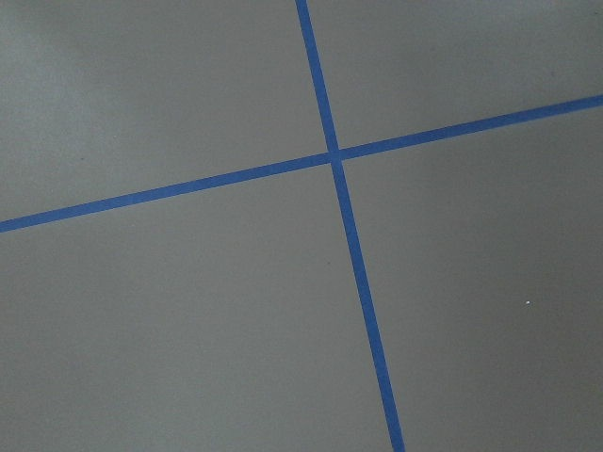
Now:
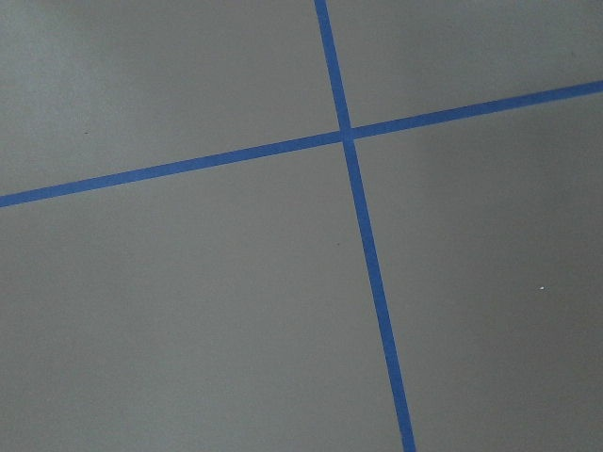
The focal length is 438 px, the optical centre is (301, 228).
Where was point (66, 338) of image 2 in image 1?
[66, 359]
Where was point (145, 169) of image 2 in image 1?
[140, 193]
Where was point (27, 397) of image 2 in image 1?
[29, 417]
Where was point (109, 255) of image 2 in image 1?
[106, 277]
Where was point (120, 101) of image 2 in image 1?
[115, 127]
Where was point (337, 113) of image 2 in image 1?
[325, 135]
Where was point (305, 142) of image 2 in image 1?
[295, 164]
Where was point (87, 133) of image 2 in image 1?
[83, 159]
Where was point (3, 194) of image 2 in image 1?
[3, 219]
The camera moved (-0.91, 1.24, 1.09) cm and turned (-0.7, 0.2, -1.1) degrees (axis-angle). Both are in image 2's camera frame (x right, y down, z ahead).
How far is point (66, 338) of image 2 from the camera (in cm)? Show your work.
Same point in image 1: (66, 359)
Lens distortion: small
Without the rotation = (66, 359) rotated by (0.7, -0.2, 1.1) degrees = (62, 349)
Parallax in y = 349 − 338 = 11 px
Pixels from centre = 349 − 228 = 121 px
Depth = (focal length × move down − pixels from centre × move ahead) ÷ parallax = (438 × 1.24 − 121 × 1.09) ÷ 11 = (543.12 − 131.89) ÷ 11 = 411.23 ÷ 11 = 37.4 cm
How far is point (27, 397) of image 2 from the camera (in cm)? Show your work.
Same point in image 1: (29, 417)
Lens distortion: small
Without the rotation = (29, 417) rotated by (0.7, -0.2, 1.1) degrees = (25, 406)
Parallax in y = 406 − 397 = 9 px, too small to triangulate
Depth ≈ 37.0 cm
